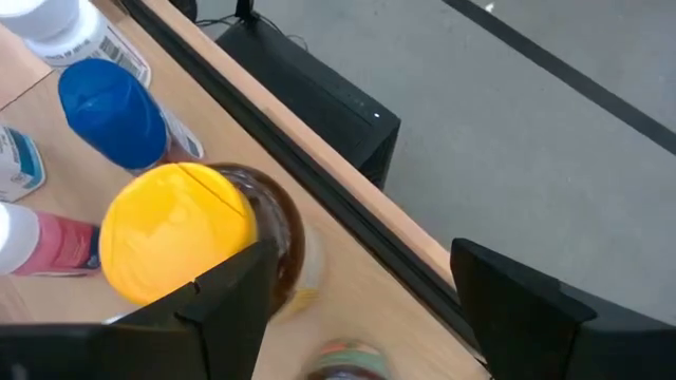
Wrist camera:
(1) I'm trying to aim at the white-capped bottle seen at column 67, row 32 — tell me the sideways and up/down shift.
Solution: left by 178 millimetres, up by 74 millimetres
(2) Please say distance from gripper finger tip until the white cap seen at column 19, row 225.
Solution: roughly 190 millimetres
(3) Along the approach direction, how far is the white-capped bottle seen at column 67, row 32 past the fingertips?
Solution: roughly 137 millimetres
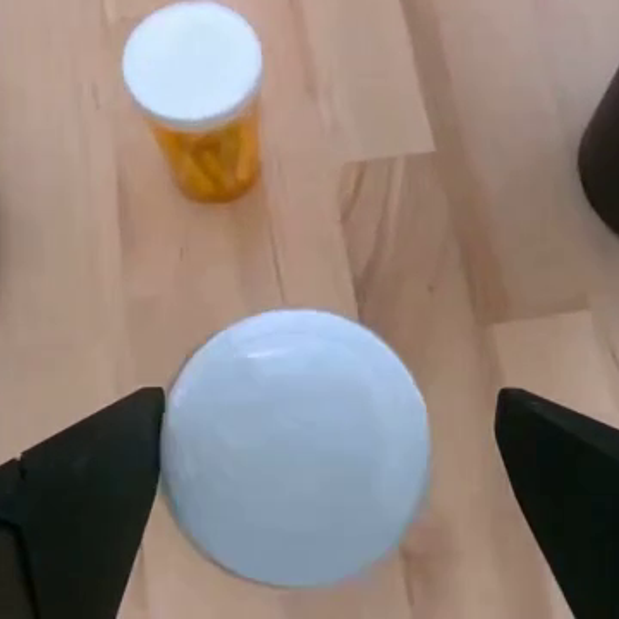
(4) I'm trying to aim at the white cap seen at column 191, row 66 — tell me the sideways and up/down shift.
Solution: left by 41 millimetres, up by 66 millimetres
(5) Along the approach direction, how far is the white cap seen at column 191, row 66 past the fingertips?
Solution: roughly 97 millimetres
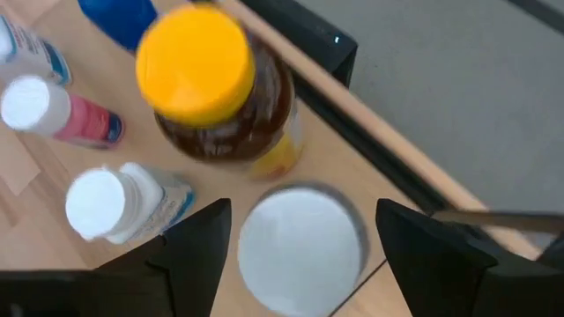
(6) I'm trying to aim at the white cap seen at column 36, row 100 — tell me the sideways and up/down shift.
Solution: left by 176 millimetres, up by 26 millimetres
(7) Along the approach direction, how far is the yellow-capped bottle seen at column 214, row 78 past the fingertips?
Solution: roughly 19 millimetres
